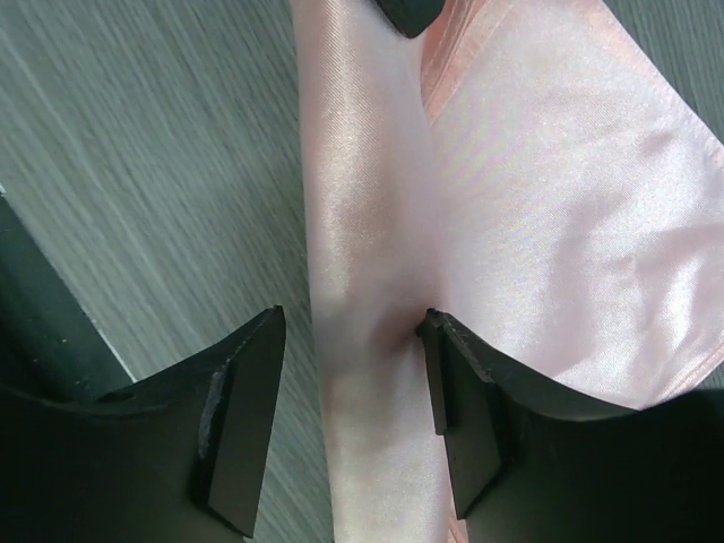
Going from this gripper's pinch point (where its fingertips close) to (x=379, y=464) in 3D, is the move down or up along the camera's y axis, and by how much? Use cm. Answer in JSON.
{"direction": "down", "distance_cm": 5.4}

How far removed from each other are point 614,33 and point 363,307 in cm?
13.1

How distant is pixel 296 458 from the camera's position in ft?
0.594

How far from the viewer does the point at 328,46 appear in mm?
130

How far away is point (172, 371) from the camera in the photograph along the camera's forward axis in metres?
0.091

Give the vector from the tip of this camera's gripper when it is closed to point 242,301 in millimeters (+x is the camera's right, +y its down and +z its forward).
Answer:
(-42, -7, 14)

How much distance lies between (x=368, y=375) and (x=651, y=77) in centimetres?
14.9

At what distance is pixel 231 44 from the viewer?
0.143 m

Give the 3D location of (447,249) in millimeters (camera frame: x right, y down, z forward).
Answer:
(31, -8, 166)

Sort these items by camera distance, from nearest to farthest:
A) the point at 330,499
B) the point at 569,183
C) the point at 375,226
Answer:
the point at 375,226 → the point at 569,183 → the point at 330,499

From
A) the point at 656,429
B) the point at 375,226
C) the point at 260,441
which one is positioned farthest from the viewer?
the point at 375,226

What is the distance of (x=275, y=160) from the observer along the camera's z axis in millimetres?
153

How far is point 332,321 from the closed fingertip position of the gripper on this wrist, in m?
0.008

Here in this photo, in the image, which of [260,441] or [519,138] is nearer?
[260,441]

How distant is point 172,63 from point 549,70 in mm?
128

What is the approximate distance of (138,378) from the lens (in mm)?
166

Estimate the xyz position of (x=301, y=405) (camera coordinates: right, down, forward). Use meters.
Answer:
(-0.025, 0.053, 0.176)

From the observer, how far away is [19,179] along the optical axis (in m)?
0.146

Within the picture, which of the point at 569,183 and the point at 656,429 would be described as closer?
the point at 656,429

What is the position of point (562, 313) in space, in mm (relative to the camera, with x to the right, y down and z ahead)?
(80, 17, 178)

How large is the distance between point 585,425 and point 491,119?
0.132 meters

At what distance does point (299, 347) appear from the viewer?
0.170 m

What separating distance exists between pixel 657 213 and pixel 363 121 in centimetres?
12.3

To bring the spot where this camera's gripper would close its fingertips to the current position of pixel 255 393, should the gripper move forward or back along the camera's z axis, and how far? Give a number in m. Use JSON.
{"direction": "back", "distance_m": 0.037}

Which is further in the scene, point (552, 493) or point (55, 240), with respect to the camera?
point (55, 240)

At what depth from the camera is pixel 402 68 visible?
14.0cm

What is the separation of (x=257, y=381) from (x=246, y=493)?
0.086ft
